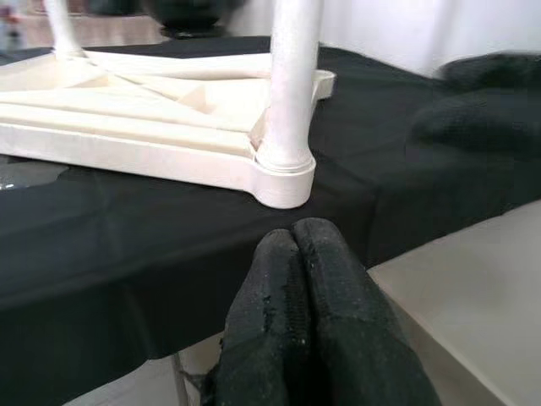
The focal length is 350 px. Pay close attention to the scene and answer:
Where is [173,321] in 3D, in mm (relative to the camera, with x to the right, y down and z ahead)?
(-76, 91, 262)

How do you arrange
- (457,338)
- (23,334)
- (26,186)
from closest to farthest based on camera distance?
(23,334), (26,186), (457,338)

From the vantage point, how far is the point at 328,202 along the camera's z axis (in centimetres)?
30.5

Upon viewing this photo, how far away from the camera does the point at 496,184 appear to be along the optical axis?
0.389 metres

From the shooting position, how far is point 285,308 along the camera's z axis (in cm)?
6.3

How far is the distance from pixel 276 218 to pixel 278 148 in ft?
0.187

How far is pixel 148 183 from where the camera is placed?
0.317 metres

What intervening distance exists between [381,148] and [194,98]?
243 millimetres

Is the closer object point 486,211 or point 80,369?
point 80,369

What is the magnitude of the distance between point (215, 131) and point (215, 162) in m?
0.028

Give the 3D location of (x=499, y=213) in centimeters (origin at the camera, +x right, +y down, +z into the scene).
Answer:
(27.5, 1.4, 41.8)

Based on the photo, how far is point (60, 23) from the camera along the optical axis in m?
0.578

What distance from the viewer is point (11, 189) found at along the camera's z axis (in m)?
0.293

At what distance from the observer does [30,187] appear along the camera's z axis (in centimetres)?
29.8

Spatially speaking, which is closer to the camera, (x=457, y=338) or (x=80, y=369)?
(x=80, y=369)

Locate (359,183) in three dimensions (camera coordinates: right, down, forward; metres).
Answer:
(0.083, -0.018, 0.333)

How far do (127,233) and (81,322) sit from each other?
67mm

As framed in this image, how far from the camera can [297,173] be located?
283mm

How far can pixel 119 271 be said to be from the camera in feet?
0.756

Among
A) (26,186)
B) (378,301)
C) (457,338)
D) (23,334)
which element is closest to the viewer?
(378,301)

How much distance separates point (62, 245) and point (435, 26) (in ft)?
2.439

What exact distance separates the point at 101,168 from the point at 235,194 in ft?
0.438

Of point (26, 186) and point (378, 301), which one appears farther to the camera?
point (26, 186)
